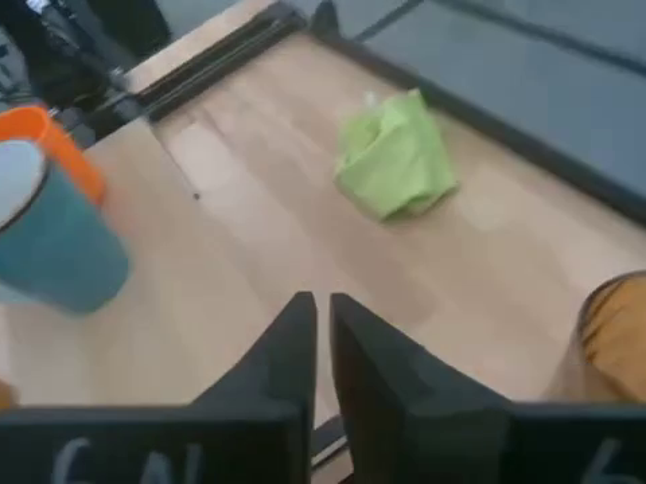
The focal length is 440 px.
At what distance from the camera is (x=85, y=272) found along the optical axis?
313 mm

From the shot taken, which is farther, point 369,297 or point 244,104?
point 244,104

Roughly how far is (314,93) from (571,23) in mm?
1811

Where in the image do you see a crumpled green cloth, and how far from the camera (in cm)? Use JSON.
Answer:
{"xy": [399, 153], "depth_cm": 50.5}

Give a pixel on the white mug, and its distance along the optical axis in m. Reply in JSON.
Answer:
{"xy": [19, 230], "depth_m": 0.255}

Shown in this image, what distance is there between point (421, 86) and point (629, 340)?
418 mm

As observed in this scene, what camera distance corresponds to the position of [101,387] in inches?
12.06

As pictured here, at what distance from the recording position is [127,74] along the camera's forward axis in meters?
0.76

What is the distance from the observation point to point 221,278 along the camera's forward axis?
33.9 centimetres

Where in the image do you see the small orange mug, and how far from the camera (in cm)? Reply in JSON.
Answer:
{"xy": [47, 135], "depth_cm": 33.3}

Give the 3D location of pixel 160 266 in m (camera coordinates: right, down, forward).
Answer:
(-0.135, 0.021, 0.357)

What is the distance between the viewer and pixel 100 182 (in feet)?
1.35

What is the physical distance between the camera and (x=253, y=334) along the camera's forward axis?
309 millimetres

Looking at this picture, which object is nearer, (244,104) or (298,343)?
(298,343)

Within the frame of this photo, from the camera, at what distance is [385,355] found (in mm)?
76

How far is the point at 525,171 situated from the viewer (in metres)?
0.51

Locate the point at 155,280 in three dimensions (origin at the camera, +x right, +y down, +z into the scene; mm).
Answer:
(-137, 31, 350)

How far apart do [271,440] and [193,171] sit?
624mm

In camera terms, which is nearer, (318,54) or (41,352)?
(41,352)

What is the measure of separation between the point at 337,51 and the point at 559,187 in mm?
400
